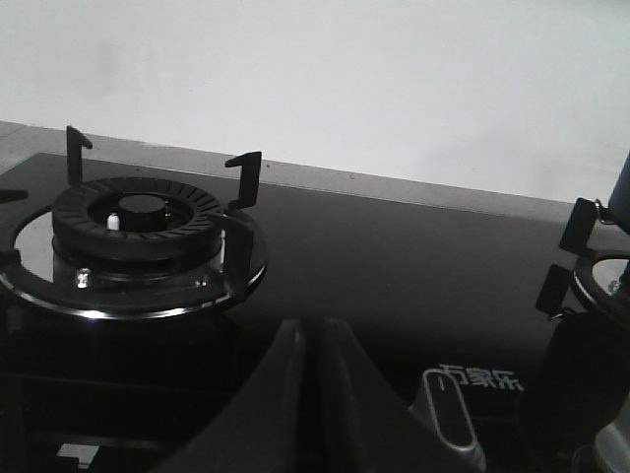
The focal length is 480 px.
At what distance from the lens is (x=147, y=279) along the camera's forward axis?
0.30m

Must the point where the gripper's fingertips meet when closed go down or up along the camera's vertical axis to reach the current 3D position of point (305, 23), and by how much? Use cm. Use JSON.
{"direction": "up", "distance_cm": 24.7}

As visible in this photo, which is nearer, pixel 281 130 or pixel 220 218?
pixel 220 218

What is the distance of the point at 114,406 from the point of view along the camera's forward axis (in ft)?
0.72

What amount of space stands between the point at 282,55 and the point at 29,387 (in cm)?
42.9

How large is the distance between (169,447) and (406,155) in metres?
0.47

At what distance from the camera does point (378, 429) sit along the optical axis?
71mm

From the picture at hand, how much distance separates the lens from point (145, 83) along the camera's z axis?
56.0 cm

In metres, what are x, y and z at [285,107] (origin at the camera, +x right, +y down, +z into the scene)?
(-0.035, -0.129, 0.576)

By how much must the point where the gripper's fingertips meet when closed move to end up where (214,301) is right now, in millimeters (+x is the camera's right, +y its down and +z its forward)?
(-60, 17, 175)

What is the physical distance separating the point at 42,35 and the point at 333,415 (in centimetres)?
59.0

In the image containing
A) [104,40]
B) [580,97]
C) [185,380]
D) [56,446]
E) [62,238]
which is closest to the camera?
[56,446]

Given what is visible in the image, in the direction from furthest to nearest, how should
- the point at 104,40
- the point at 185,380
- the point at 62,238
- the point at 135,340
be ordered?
the point at 104,40
the point at 62,238
the point at 135,340
the point at 185,380

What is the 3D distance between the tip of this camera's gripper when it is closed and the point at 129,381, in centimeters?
15.4

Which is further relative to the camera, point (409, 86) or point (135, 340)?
point (409, 86)

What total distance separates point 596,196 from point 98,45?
0.63m

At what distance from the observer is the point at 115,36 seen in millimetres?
539

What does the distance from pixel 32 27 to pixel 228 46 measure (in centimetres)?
21.1

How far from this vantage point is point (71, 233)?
0.29 m

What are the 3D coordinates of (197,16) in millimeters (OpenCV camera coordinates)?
(-129, -218, 532)

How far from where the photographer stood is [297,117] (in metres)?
0.58

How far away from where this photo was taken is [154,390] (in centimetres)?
23.1

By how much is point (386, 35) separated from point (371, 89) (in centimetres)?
6.0

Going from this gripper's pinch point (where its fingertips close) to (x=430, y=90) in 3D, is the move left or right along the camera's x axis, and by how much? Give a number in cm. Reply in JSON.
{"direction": "right", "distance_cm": 13.6}

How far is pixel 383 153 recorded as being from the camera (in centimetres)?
60.3

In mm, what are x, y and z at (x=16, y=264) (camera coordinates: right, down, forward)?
(-175, 28, 287)

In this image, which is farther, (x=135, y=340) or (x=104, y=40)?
(x=104, y=40)
